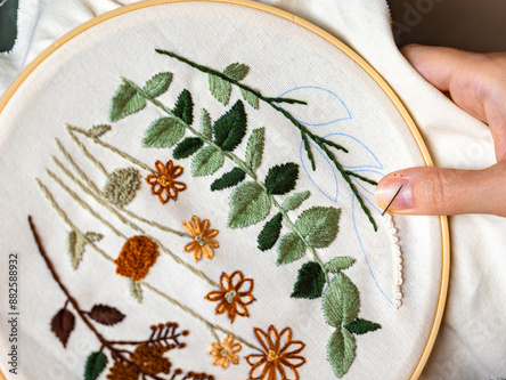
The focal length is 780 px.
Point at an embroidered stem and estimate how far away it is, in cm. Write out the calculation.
Location: (295, 124)
Endpoints: (156, 49), (377, 227)
Size in pixels = √((377 − 156)² + (227 − 49)²) = 284 px
Real size ≈ 12.4 cm
Distance = focal length × real size ÷ size in pixels = 780 × 12.4 ÷ 284 = 34.1 cm
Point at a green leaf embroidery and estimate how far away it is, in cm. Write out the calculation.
Location: (341, 301)
Endpoints: (339, 326), (343, 274)
Size in pixels = √((343 − 339)² + (326 − 274)²) = 52 px
Real size ≈ 2.3 cm
Distance = focal length × real size ÷ size in pixels = 780 × 2.3 ÷ 52 = 34.5 cm
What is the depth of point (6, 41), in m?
0.405
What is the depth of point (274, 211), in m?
0.336
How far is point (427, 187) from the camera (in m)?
0.337
